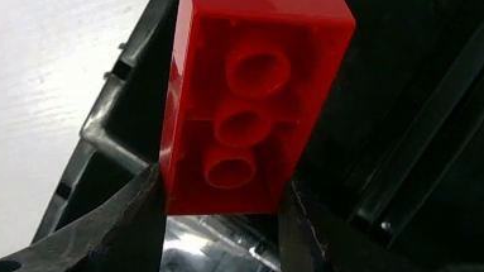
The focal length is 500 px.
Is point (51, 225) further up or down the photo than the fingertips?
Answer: Point (51, 225) is further down in the photo.
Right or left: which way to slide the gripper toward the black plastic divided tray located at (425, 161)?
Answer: right
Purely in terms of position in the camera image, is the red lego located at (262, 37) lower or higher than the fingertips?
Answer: The red lego located at (262, 37) is higher in the camera image.
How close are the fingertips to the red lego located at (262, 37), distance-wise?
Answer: About 6.2 centimeters from the red lego.
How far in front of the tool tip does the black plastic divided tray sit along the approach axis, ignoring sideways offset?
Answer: That'd be 2.1 centimeters.
